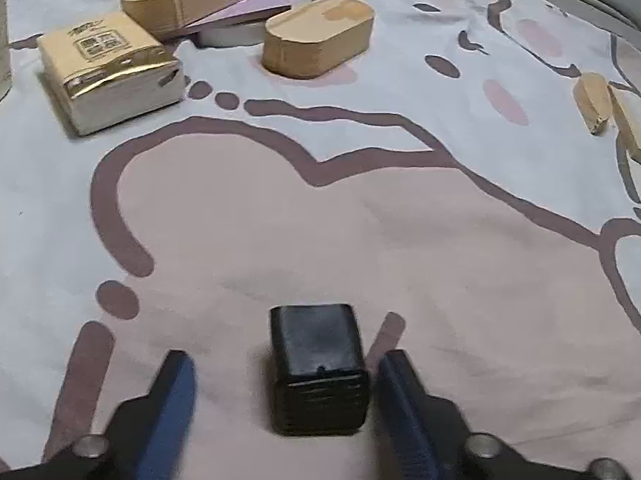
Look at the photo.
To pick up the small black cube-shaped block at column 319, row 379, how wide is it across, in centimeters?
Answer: 2.4 centimeters
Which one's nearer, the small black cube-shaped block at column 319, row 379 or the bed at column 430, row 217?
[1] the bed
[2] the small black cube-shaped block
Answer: 2
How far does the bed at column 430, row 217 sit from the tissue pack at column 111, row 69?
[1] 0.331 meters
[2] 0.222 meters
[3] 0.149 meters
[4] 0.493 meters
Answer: 3
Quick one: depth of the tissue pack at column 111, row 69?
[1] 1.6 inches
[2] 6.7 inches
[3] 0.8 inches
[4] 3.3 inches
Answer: 2
